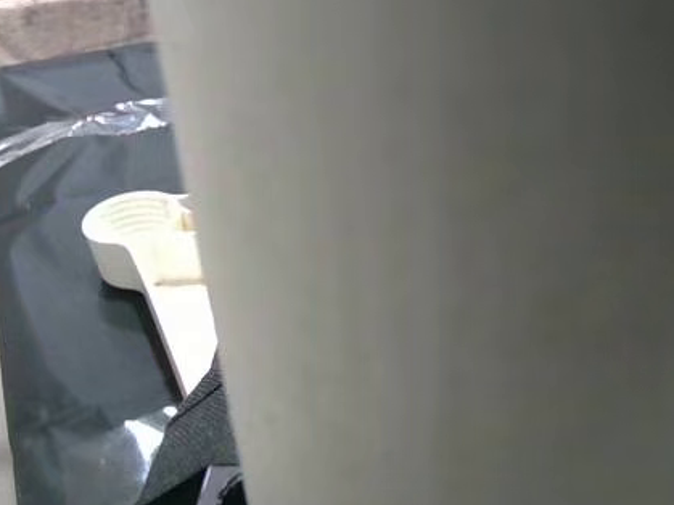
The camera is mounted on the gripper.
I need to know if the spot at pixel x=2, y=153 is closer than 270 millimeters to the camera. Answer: no
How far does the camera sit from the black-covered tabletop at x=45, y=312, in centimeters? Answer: 36.0 centimeters
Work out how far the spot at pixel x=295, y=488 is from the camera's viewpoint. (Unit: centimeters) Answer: 6.2 centimeters
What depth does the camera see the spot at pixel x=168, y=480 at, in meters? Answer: 0.071 meters
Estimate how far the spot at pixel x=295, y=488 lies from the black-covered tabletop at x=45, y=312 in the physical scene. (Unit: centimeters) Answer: 33.4 centimeters
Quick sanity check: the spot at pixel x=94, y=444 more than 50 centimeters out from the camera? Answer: no
